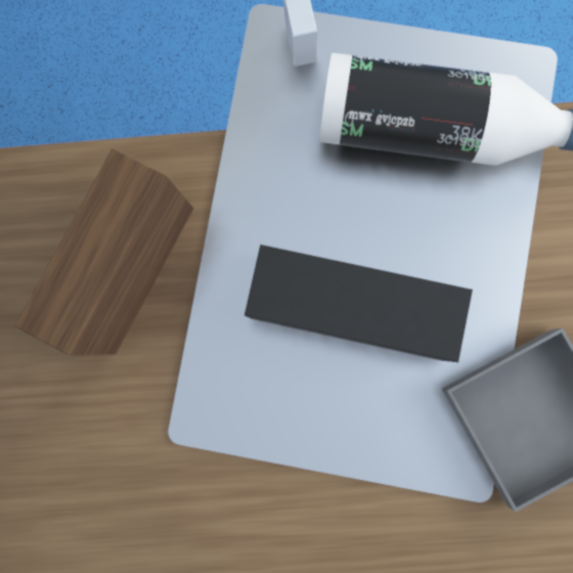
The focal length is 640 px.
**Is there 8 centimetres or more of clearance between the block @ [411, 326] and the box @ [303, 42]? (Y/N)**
Y.

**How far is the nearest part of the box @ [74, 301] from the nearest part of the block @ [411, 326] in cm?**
7

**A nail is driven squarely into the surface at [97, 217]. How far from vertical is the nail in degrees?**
0

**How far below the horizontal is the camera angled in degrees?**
84

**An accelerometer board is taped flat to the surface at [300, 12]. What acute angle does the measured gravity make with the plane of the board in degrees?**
90

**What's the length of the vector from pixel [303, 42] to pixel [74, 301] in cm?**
26

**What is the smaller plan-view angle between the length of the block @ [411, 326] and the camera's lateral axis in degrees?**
12

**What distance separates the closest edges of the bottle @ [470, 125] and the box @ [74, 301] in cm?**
11

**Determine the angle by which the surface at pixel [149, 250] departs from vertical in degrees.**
0

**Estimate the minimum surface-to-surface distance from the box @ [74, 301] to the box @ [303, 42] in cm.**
14

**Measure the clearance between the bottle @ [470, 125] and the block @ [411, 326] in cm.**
9

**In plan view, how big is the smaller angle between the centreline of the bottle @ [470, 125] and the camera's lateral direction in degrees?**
9

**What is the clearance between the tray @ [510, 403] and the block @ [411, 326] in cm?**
2

